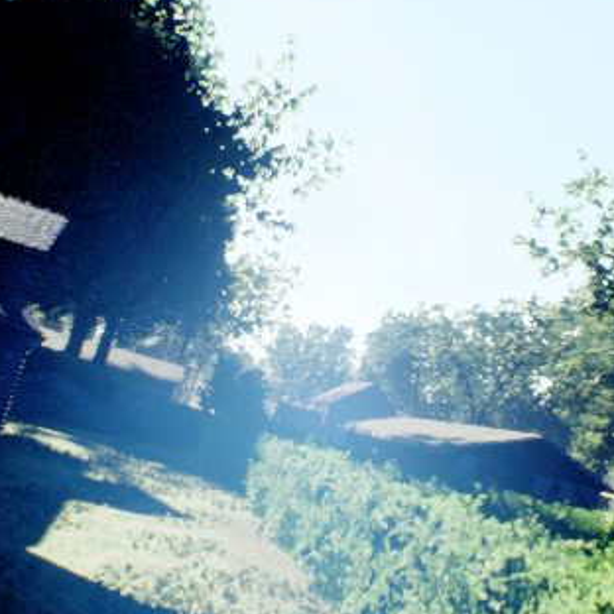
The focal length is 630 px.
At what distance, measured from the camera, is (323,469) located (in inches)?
537

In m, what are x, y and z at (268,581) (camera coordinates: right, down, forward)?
(-0.67, 4.90, 10.94)

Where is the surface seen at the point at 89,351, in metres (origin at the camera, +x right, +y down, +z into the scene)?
(-24.04, 5.18, 71.30)

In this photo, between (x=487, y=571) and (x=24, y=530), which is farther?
(x=24, y=530)

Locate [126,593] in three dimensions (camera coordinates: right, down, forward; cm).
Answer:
(-243, 391, 845)

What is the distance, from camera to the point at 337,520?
12.0 meters

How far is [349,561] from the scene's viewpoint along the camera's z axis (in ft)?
34.0

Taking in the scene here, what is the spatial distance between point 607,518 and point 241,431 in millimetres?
19104

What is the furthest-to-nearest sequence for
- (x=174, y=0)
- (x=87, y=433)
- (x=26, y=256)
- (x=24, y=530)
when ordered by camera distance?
(x=174, y=0)
(x=87, y=433)
(x=26, y=256)
(x=24, y=530)

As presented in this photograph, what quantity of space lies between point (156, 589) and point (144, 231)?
3303 cm

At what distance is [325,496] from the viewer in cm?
1309

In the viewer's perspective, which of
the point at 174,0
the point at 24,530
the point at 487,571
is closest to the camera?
the point at 487,571

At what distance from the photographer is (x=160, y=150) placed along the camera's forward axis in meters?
43.0

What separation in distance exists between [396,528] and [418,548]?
1.14 m

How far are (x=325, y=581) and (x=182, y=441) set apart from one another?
1009 inches

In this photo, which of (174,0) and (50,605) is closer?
(50,605)

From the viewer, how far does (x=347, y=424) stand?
173 feet

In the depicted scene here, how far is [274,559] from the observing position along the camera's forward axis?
511 inches

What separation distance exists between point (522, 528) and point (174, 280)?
49.3 metres

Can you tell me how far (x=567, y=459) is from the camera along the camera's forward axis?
36644mm

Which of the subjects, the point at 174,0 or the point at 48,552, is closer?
the point at 48,552

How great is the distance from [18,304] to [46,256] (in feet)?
7.62

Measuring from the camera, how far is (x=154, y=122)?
153 ft
